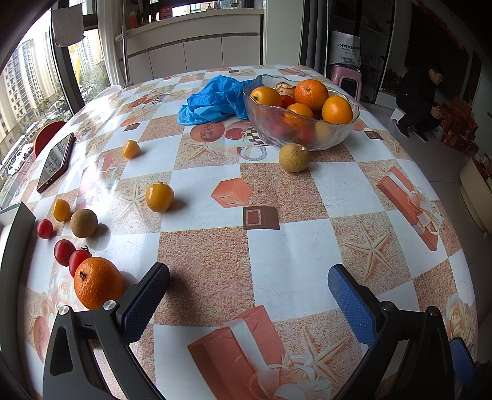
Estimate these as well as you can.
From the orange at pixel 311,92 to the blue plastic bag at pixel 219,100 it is 113 mm.
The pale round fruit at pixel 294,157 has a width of 28 mm.
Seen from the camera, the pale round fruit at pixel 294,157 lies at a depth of 153 mm.
